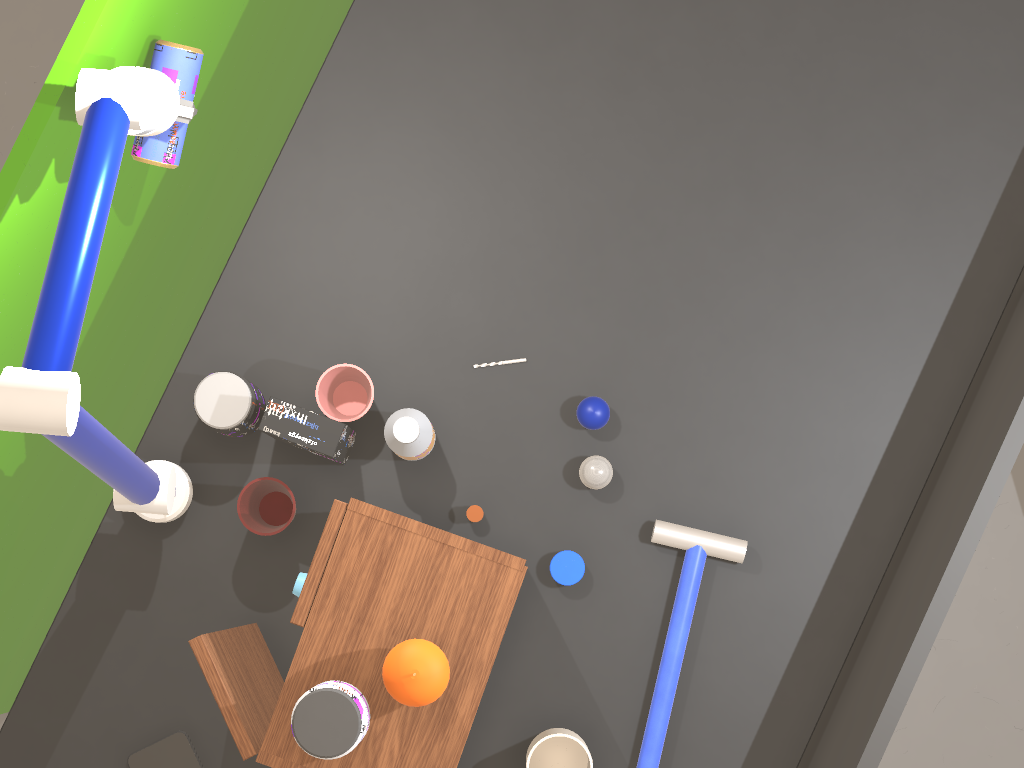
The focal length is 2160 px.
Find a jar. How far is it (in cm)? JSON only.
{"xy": [229, 404], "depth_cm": 243.5}
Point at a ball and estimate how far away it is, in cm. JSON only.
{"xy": [593, 413], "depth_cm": 252.9}
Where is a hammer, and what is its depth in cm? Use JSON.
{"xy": [680, 622], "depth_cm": 252.2}
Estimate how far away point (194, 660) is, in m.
2.544
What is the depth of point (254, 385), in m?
2.531
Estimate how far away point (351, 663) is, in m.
2.090
